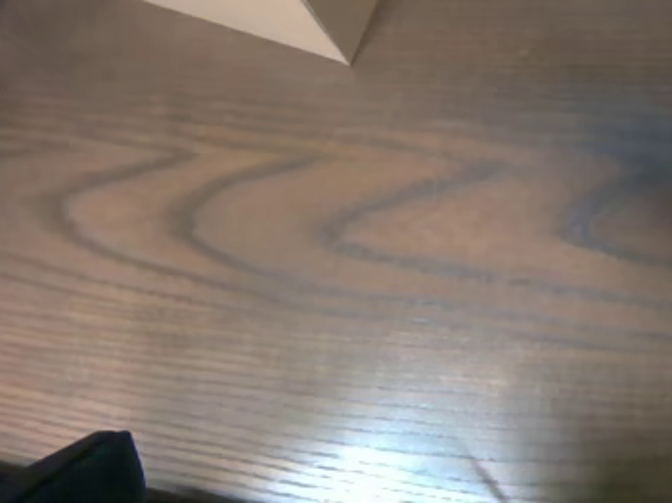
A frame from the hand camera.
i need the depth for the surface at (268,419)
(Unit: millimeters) About 356 mm.
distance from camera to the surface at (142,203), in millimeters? Somewhere near 411 mm.
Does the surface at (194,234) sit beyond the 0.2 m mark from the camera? Yes
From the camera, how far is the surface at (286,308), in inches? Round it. I'd say 14 in.
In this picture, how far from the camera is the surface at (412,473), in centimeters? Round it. The depth is 32 cm.
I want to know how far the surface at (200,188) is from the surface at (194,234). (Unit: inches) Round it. Around 1 in, point to point.
